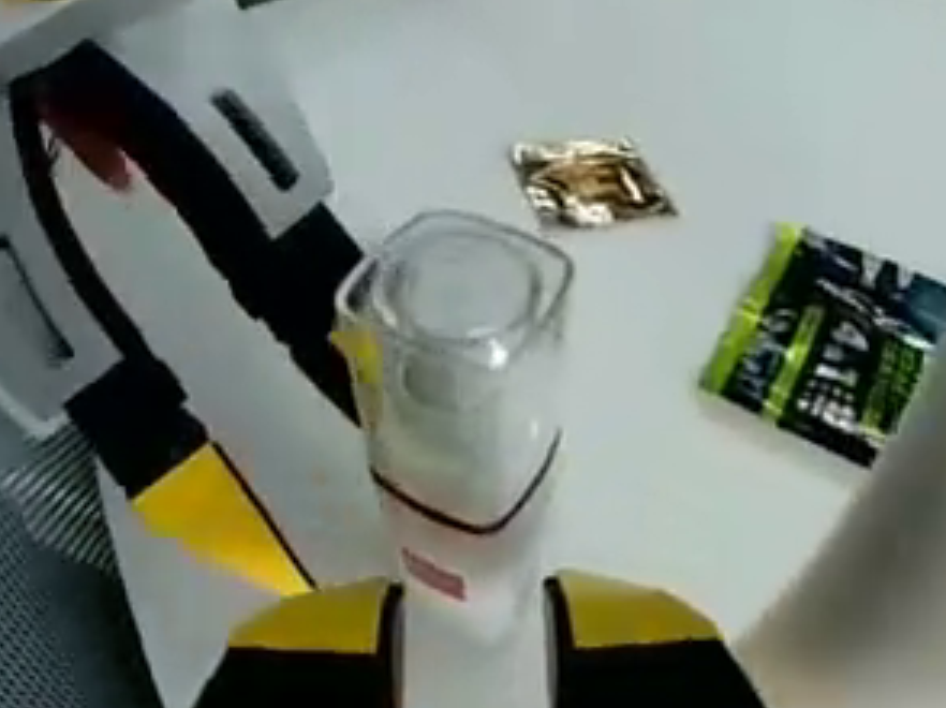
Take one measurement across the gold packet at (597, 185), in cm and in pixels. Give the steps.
Actual span ≈ 6.4 cm
Endpoints: (522, 185), (658, 185)
Span in pixels = 658 - 522 = 136 px
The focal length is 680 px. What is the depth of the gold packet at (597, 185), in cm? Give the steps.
Distance = focal length × actual span / span in pixels = 680 × 6.4 / 136 = 32.0 cm
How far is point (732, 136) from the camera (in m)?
0.34
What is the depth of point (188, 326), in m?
0.25
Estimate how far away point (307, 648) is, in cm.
8.0
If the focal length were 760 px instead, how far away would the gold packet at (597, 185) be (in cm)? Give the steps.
Distance = focal length × actual span / span in pixels = 760 × 6.4 / 136 = 35.8 cm
